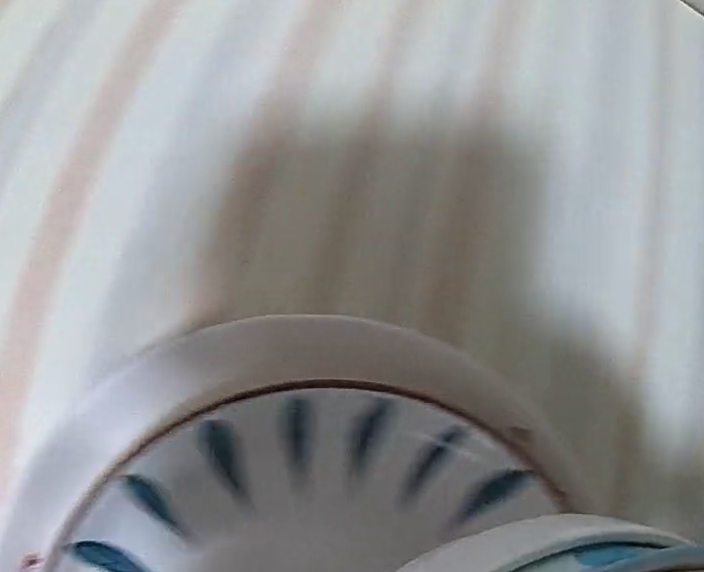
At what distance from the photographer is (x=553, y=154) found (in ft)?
0.819

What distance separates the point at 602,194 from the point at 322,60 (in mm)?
131

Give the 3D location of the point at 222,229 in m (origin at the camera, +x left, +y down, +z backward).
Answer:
(0.044, -0.020, -0.205)

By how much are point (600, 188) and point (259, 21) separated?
16.0 cm

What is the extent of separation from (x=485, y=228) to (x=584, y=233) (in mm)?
47

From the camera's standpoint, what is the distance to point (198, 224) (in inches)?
8.03

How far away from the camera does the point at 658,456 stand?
227 mm

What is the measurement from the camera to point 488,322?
0.221 metres

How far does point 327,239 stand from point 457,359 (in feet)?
0.203

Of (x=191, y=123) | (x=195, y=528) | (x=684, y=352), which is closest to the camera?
(x=195, y=528)

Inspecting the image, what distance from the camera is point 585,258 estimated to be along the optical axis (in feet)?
0.790

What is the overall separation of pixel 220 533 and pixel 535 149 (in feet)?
0.633

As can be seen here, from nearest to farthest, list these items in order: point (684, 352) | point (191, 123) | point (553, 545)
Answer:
point (553, 545)
point (191, 123)
point (684, 352)

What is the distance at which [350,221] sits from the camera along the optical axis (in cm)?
21.7

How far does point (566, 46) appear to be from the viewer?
0.270 metres

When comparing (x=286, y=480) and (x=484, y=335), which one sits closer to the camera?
(x=286, y=480)

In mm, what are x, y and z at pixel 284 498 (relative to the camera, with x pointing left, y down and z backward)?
(23, 66, -184)

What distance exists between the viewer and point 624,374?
232mm

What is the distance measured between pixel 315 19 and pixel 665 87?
18.2 centimetres

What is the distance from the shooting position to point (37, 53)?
205 mm

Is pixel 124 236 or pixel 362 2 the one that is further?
pixel 362 2

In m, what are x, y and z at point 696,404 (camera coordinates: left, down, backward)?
(-0.155, 0.048, -0.240)

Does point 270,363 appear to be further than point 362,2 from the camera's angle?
No
